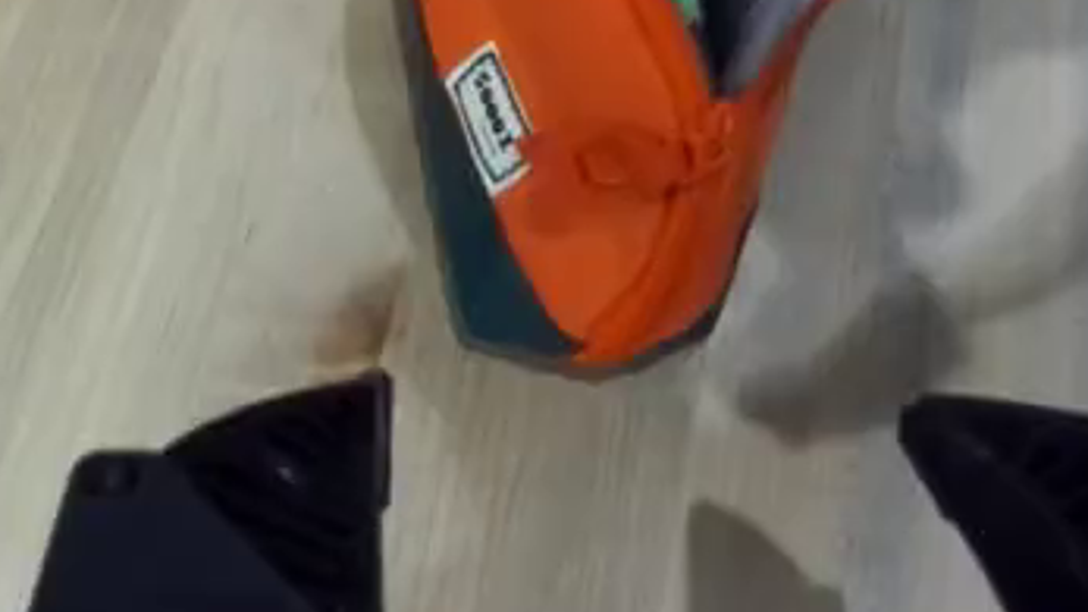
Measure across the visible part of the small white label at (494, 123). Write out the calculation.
Physical span ≈ 3.7 cm
Opposite edges: (468, 58), (517, 181)
Span in the image = √((517 - 468)² + (181 - 58)²) = 132 px
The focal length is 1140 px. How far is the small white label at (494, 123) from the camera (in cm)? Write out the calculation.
Distance from the camera = focal length · physical span / span in the image = 1140 · 3.7 / 132 = 32.0 cm
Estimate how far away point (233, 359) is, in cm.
32.5
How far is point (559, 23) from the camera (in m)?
0.276
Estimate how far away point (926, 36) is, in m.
0.381
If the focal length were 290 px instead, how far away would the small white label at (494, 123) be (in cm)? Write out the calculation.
Distance from the camera = focal length · physical span / span in the image = 290 · 3.7 / 132 = 8.1 cm
